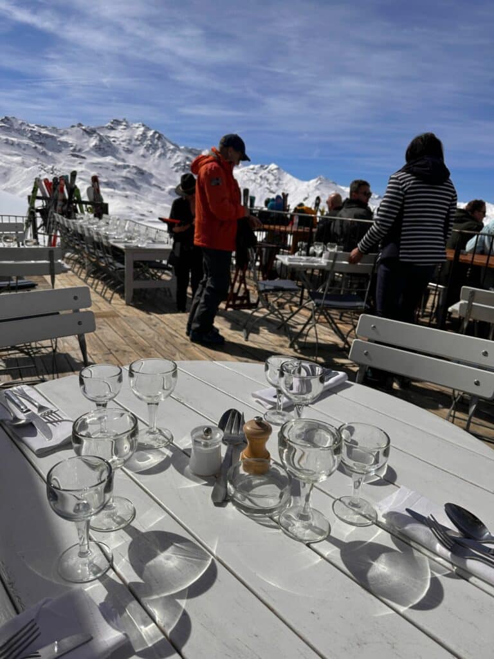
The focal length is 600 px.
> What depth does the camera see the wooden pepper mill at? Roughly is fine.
77 centimetres
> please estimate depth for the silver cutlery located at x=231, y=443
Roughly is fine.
84 centimetres
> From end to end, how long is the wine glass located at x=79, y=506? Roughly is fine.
13 centimetres
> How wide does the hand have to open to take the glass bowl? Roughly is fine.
8 centimetres
